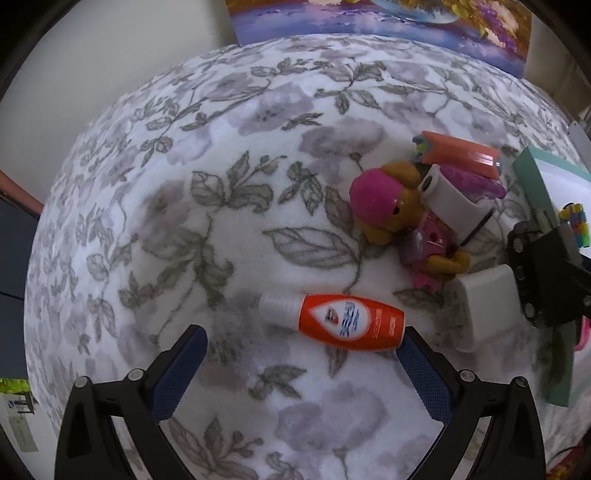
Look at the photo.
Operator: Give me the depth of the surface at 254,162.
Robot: Roughly 6.2 inches from the viewpoint.
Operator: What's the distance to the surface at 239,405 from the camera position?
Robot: Approximately 4.5 inches.
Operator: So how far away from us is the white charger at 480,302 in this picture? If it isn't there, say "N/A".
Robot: It's about 3.4 inches away.
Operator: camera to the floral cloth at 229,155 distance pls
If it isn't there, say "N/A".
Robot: Maybe 6.5 inches.
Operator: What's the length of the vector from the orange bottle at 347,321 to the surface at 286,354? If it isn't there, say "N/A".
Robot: Best guess: 1.7 inches.
